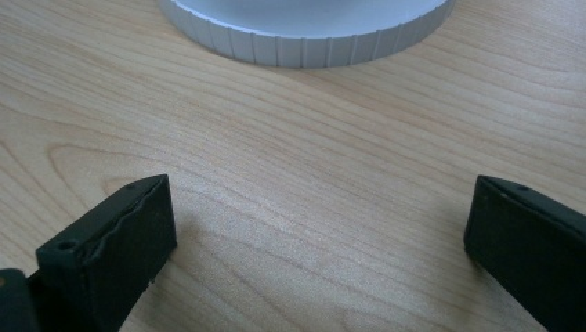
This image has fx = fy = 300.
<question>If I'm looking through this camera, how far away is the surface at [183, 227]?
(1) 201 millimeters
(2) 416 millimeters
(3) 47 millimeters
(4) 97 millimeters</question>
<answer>4</answer>
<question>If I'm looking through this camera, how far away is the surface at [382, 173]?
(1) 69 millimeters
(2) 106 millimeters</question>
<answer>2</answer>
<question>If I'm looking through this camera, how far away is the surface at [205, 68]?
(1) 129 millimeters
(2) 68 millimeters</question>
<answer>1</answer>
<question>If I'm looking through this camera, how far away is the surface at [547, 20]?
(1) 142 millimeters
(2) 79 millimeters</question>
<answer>1</answer>
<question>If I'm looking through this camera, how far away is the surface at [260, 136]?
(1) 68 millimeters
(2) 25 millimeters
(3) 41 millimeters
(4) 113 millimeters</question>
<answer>4</answer>
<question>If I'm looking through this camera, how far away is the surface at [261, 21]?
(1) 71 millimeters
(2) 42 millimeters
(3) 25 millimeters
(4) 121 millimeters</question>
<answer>4</answer>
